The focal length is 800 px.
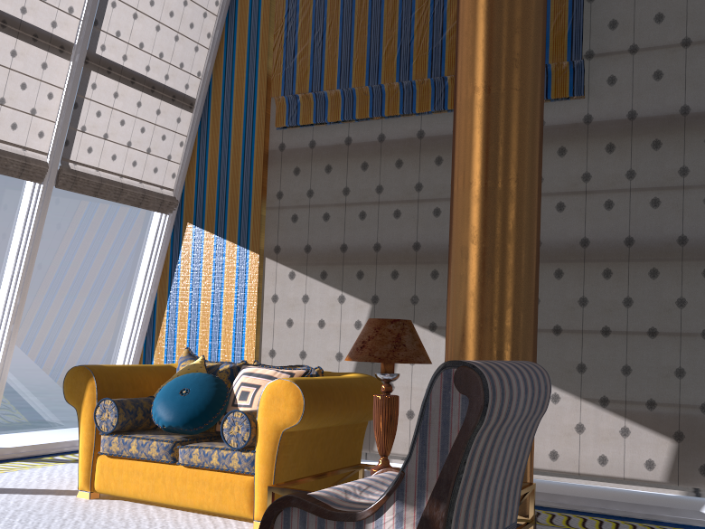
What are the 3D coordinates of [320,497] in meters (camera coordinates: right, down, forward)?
(-0.11, 0.77, 2.61)

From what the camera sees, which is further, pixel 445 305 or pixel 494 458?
pixel 445 305

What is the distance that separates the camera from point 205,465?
4475 mm

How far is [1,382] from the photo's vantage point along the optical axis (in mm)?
6265

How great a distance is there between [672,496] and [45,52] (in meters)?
5.42

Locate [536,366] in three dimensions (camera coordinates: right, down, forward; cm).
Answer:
(67, 37, 290)

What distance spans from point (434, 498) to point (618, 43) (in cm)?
447

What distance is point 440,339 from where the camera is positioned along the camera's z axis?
619 centimetres

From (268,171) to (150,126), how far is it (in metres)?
1.08

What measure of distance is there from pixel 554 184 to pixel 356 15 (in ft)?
7.21

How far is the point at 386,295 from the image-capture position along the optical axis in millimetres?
6454

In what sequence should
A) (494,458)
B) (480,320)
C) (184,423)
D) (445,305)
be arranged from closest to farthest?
(494,458), (480,320), (184,423), (445,305)

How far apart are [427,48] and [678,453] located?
353 centimetres

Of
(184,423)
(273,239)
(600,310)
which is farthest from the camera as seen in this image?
(273,239)

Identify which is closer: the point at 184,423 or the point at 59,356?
the point at 184,423

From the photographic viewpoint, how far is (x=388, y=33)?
653cm

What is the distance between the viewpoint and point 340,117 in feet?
22.2

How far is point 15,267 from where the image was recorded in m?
6.24

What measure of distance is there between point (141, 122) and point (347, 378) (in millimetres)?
3373

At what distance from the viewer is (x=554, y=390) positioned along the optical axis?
5.73m

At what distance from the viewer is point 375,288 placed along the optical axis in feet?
21.3

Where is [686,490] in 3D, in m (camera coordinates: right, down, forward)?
(2.26, 1.53, 5.32)

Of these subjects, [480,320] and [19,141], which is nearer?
[480,320]
